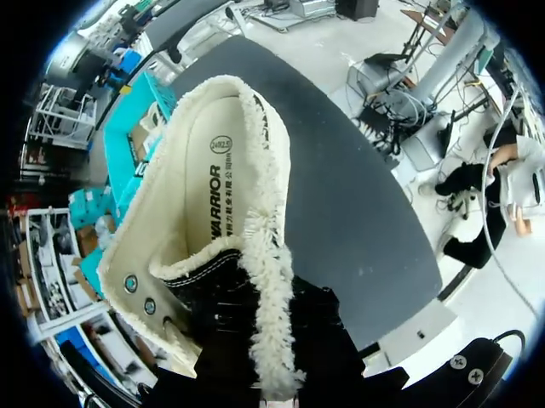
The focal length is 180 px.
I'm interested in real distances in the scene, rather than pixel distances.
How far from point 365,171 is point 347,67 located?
1281mm

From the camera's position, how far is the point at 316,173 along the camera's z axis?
0.41m

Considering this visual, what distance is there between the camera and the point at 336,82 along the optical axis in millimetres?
1053

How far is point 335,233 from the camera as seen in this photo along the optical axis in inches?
15.88

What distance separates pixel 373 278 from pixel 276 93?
1.813ft

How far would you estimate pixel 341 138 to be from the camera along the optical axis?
1.298 feet

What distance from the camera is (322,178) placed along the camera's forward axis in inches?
16.03

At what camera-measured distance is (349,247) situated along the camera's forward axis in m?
0.40

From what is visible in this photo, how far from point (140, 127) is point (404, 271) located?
3.426 feet

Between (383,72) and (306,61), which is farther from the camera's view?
(306,61)

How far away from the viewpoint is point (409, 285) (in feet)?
1.19

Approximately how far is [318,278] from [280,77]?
559 millimetres

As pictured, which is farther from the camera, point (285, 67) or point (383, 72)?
point (383, 72)

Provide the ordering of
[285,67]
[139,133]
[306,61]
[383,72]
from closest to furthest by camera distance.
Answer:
[285,67] < [139,133] < [383,72] < [306,61]

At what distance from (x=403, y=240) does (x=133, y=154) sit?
94.0cm

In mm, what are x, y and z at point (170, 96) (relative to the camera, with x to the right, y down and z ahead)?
(-361, -382, 442)

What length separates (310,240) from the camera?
1.358 feet

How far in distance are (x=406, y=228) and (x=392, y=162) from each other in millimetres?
711

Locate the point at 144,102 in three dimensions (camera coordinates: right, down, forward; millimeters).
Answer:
(-534, -429, 478)

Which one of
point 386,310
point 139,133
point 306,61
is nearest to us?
point 386,310

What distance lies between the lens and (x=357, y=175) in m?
0.39

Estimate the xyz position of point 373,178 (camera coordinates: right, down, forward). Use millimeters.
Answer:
(229, -71, 383)
